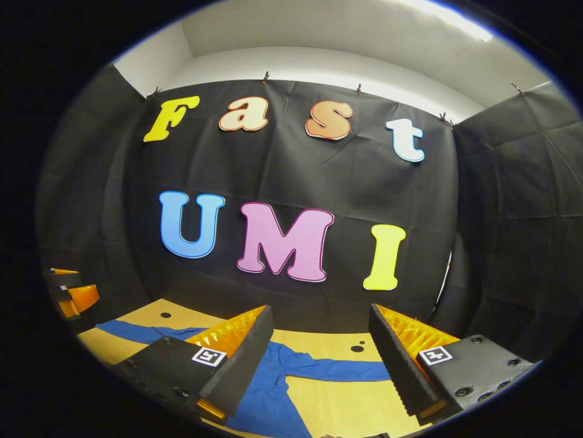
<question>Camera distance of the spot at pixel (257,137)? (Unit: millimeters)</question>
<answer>799</answer>
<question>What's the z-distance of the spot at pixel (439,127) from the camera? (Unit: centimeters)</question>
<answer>75.4</answer>
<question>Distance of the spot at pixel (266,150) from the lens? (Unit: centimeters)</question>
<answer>79.1</answer>
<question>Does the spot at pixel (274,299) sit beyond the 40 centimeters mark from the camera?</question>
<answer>yes</answer>
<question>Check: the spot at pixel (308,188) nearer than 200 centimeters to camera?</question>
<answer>yes</answer>
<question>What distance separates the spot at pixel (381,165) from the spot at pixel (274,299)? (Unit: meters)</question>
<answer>0.801</answer>
